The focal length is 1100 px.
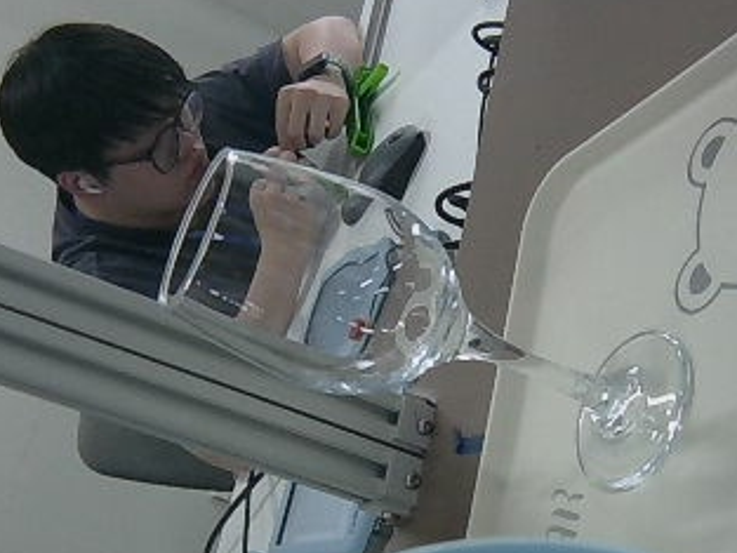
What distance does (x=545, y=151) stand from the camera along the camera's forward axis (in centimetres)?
62.8

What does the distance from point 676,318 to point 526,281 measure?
0.13 metres

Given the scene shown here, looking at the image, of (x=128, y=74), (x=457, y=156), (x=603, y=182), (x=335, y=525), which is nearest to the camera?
(x=603, y=182)

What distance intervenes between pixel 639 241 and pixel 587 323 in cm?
4.6

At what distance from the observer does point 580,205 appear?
561mm

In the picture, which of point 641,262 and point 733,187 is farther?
point 641,262

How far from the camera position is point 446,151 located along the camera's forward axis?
1075 millimetres

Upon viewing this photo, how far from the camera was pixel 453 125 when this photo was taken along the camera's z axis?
1082mm

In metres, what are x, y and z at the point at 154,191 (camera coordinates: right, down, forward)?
(-0.259, -0.101, 1.368)

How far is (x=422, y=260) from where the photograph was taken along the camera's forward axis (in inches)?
15.38

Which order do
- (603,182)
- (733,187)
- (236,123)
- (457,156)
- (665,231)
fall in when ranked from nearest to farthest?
(733,187)
(665,231)
(603,182)
(457,156)
(236,123)

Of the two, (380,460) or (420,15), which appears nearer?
(380,460)

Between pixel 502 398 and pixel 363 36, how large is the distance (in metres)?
1.02

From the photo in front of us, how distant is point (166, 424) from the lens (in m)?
0.55

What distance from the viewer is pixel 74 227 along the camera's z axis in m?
1.45

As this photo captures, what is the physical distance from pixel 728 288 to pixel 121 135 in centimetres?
100.0

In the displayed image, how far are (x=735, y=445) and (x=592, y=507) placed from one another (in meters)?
0.08

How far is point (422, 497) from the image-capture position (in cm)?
58.8

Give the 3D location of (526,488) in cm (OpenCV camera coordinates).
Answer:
(7.3, 9.8, 49.9)

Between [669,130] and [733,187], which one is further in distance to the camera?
[669,130]

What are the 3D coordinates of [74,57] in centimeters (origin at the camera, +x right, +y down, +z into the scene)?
(-33.4, -24.7, 130.5)

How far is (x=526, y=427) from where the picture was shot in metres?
0.52

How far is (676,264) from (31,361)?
0.30 m
